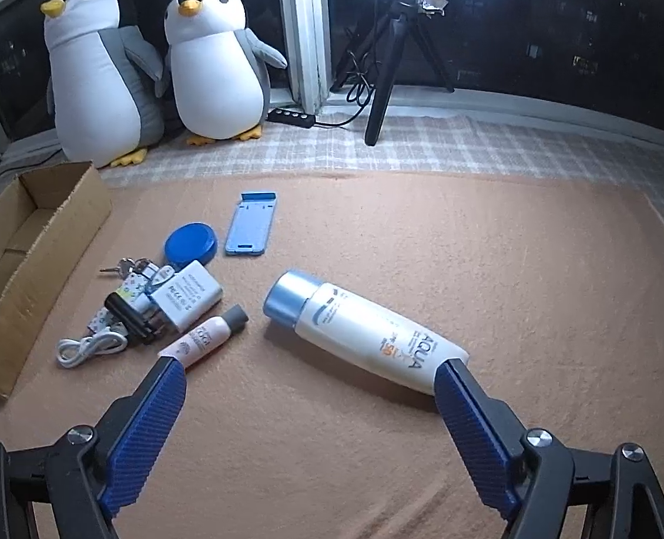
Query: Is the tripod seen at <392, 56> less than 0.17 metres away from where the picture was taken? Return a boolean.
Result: false
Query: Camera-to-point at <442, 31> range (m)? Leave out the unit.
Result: 0.427
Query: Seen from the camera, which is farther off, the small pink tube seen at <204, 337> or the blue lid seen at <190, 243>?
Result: blue lid
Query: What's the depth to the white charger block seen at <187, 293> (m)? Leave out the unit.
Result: 0.254
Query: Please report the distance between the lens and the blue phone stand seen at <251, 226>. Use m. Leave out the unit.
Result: 0.327
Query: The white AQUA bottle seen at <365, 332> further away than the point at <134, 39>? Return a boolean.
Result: false
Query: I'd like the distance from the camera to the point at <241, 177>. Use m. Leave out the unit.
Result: 0.383
